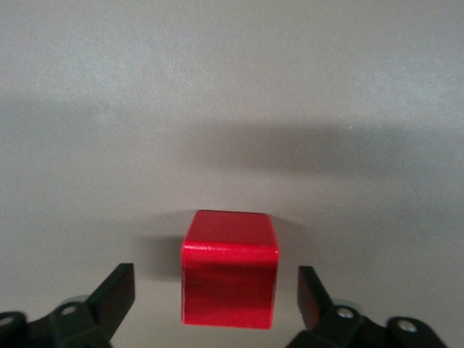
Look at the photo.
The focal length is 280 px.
From this photo, how wide is the red block? I need it in inches. 1.9
